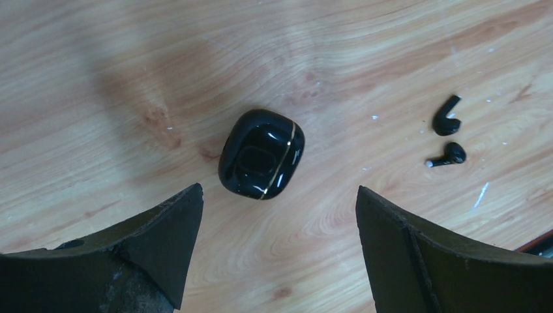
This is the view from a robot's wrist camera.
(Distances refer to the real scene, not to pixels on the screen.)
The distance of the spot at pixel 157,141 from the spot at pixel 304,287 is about 6.8 in.
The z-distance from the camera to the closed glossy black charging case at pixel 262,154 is 6.2 in.
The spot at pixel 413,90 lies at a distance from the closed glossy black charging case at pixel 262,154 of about 4.8 in.
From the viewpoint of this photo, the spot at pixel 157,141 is 6.3 in away.
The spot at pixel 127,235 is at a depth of 3.3 in.
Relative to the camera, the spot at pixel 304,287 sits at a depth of 9.6 in.
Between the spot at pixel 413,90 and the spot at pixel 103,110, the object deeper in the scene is the spot at pixel 413,90.
